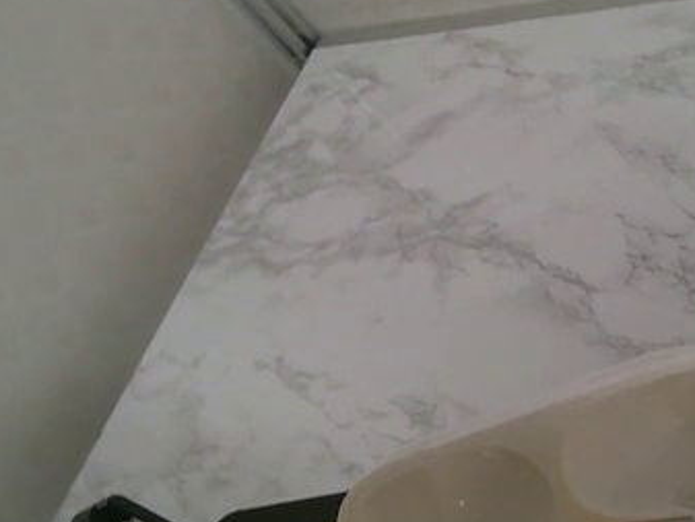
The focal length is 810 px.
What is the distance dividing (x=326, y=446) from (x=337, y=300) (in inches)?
4.57

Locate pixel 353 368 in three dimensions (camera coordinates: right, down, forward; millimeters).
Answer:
(5, 74, 560)

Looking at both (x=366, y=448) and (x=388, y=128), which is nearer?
(x=366, y=448)

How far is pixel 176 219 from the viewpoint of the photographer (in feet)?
2.67

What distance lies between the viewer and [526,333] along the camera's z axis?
1.594 ft

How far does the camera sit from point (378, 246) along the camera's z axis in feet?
2.00

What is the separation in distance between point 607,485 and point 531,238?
0.44 m

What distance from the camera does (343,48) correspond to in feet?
2.61

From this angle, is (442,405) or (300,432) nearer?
(442,405)

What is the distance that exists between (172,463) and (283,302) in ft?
0.47

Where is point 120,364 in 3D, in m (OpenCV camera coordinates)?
(-0.208, 0.096, 0.783)

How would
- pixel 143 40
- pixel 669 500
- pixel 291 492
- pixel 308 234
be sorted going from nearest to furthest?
pixel 669 500 < pixel 291 492 < pixel 308 234 < pixel 143 40

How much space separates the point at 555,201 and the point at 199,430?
1.032 ft

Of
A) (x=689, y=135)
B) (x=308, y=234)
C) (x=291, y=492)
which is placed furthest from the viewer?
(x=308, y=234)

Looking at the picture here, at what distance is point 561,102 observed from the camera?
1.879 feet

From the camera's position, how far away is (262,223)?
71.9 cm

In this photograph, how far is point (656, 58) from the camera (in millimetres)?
537

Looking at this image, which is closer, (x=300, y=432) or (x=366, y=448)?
(x=366, y=448)

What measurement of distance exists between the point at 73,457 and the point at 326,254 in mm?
310

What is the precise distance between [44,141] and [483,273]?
404mm

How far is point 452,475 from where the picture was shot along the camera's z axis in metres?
0.10

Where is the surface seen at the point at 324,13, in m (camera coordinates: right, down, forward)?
(-0.022, -0.254, 0.840)

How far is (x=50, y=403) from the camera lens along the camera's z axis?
0.74m
